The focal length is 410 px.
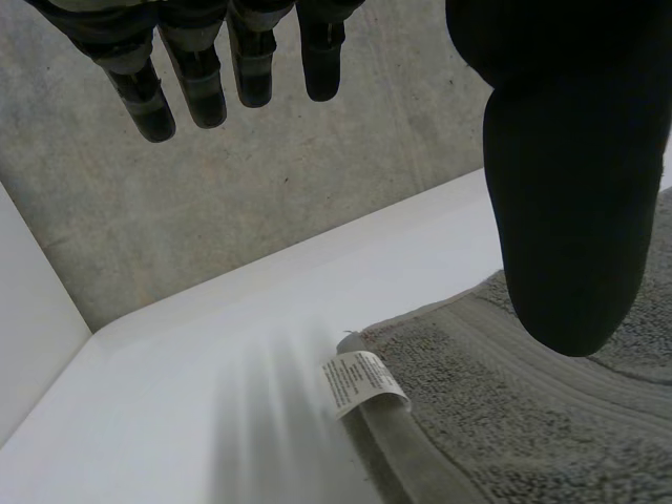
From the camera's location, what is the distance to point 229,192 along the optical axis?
2.062 feet

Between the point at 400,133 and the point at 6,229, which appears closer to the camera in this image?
the point at 6,229

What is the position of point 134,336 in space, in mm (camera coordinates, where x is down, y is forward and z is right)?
(105, 528, -260)

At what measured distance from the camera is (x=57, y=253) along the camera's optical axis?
0.591 meters

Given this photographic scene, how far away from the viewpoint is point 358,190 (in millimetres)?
675

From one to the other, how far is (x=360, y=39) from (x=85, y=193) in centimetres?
46.4

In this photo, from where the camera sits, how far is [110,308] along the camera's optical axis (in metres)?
0.625

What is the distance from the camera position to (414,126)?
673mm

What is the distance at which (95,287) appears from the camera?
614 mm

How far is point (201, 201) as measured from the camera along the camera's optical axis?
0.622m

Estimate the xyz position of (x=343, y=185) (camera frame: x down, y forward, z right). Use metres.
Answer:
(-0.113, 0.667, 0.011)

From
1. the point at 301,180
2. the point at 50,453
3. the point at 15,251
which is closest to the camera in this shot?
the point at 50,453

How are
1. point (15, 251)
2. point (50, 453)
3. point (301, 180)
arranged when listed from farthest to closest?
point (301, 180)
point (15, 251)
point (50, 453)

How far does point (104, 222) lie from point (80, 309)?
0.451 ft

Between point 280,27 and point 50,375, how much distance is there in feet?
1.782

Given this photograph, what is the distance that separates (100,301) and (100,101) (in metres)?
0.290

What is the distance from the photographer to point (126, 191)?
0.595 meters

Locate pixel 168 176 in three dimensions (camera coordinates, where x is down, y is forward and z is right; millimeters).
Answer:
(-115, 603, -247)

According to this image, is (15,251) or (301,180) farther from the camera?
(301,180)

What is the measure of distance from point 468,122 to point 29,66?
644mm

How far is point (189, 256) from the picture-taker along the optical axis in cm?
63.6

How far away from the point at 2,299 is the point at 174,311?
189mm
